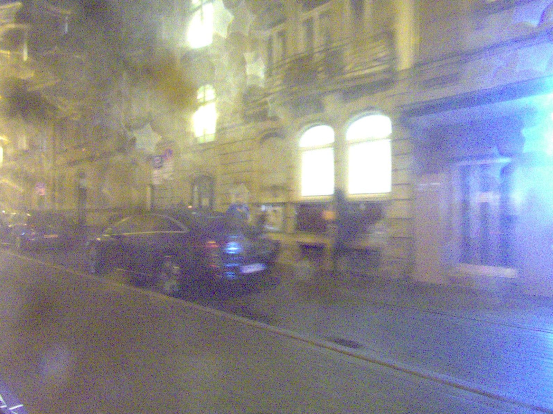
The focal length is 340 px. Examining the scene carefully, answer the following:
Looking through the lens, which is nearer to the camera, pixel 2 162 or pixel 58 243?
pixel 58 243

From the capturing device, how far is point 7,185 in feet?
92.2

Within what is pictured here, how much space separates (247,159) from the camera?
10.2 m

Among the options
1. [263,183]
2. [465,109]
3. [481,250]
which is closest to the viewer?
[465,109]

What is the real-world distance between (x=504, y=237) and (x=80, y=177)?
1983cm

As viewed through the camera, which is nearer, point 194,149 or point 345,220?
point 345,220

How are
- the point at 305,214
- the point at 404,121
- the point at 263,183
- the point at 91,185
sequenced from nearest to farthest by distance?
1. the point at 404,121
2. the point at 305,214
3. the point at 263,183
4. the point at 91,185

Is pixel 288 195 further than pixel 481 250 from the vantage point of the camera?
Yes

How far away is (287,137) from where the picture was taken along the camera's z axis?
936 centimetres

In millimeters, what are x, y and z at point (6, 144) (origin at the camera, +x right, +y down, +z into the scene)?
(-23340, -5295, 28753)

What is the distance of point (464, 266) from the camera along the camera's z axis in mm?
6875

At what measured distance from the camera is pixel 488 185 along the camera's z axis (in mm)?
6665

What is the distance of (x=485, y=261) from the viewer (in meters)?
6.70

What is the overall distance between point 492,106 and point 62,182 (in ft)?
73.3

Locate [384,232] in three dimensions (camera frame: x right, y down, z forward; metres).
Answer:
(2.33, 0.55, 7.62)

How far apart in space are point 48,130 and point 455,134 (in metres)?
23.6

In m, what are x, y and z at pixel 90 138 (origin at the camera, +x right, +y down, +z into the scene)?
(-9.70, -3.47, 17.54)

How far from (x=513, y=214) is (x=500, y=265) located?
927 mm

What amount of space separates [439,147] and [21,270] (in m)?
10.3

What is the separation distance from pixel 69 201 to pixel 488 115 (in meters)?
20.4

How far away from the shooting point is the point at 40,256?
1166cm

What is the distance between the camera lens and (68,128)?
19602 millimetres

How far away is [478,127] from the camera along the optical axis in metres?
6.40
